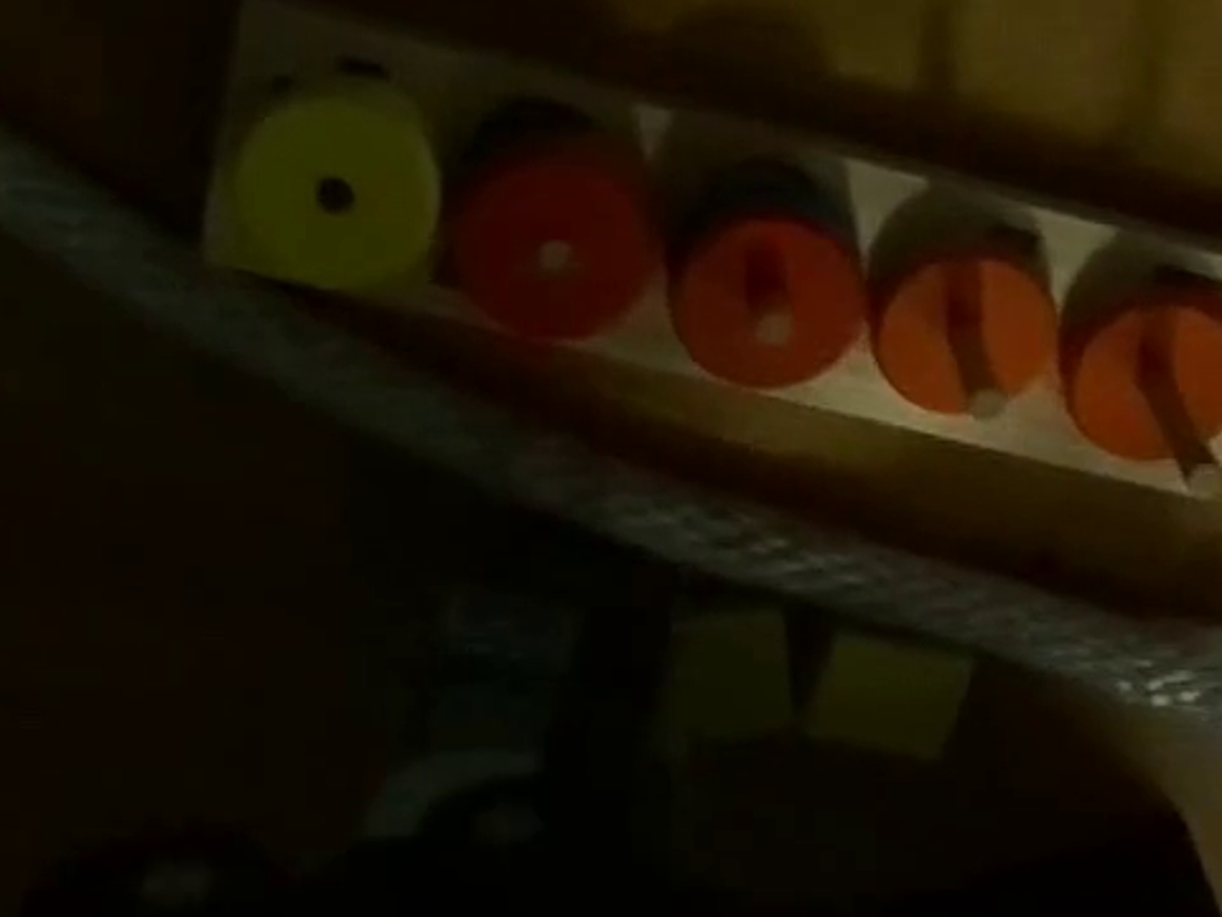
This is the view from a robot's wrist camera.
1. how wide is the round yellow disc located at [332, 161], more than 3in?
no
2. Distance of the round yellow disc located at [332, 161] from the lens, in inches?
approx. 13.3in
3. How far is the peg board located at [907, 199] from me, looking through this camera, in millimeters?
approx. 369mm
